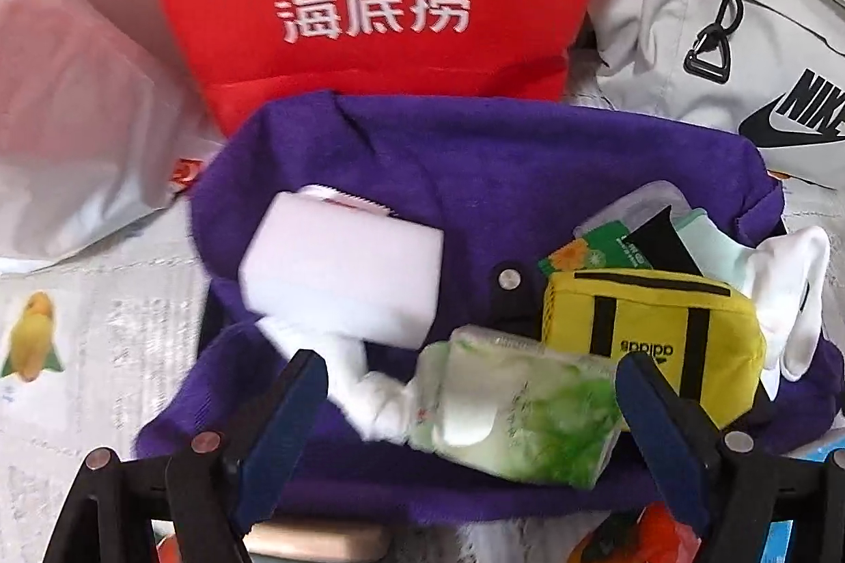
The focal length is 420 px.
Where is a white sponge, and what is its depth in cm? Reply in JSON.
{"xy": [325, 266], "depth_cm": 16.3}
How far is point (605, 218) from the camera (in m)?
0.229
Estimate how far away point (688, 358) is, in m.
0.171
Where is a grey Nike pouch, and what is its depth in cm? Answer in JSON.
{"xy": [723, 22], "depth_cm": 20.8}
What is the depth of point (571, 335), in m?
0.179
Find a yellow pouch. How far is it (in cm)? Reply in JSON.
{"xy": [697, 328], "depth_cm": 17.3}
